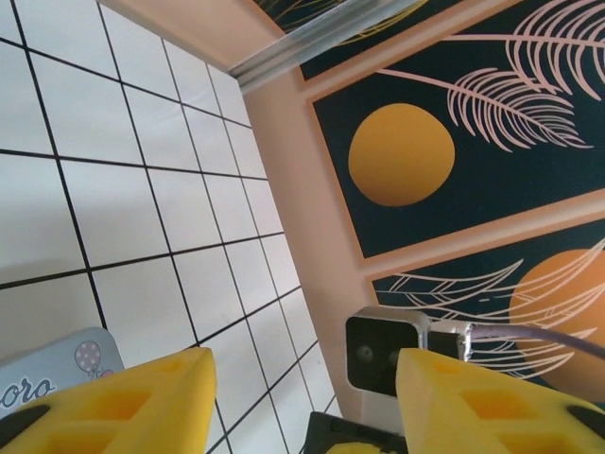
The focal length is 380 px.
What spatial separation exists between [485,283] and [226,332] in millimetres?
426

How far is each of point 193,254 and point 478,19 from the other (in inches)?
22.22

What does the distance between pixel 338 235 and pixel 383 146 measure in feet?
0.59

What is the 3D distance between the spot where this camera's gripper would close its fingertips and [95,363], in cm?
17.5

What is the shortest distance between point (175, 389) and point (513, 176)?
637 millimetres

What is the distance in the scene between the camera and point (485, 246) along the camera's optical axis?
1.989ft

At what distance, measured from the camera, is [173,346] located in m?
0.37

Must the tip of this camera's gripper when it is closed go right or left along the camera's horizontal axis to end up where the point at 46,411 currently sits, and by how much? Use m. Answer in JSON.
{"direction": "left", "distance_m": 0.044}

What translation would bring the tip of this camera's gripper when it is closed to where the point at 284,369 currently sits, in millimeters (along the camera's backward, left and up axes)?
(-438, 25, -166)

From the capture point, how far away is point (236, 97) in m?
0.67

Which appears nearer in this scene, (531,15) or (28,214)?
(28,214)

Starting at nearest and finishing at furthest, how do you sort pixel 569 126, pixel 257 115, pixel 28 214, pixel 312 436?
pixel 312 436
pixel 28 214
pixel 569 126
pixel 257 115

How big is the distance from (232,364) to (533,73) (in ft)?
1.97

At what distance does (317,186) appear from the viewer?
0.71 m

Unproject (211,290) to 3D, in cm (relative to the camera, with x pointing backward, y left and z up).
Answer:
(-44.4, 10.6, -7.3)

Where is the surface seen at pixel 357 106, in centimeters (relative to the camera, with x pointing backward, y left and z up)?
(-67.0, -10.2, 22.0)

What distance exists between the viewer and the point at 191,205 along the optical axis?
460 millimetres

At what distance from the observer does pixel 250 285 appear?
0.52 m

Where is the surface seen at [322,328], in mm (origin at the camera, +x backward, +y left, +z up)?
(-691, -41, -184)

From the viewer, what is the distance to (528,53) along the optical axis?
22.18 inches

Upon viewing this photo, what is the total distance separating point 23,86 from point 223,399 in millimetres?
352

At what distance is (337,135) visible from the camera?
688 mm

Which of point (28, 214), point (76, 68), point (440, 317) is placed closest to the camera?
point (28, 214)

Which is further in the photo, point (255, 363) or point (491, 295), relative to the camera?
point (491, 295)

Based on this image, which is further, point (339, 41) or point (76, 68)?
point (339, 41)

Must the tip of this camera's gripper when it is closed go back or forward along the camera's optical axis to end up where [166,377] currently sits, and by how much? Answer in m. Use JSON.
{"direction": "back", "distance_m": 0.019}

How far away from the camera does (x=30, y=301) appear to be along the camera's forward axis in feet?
0.86
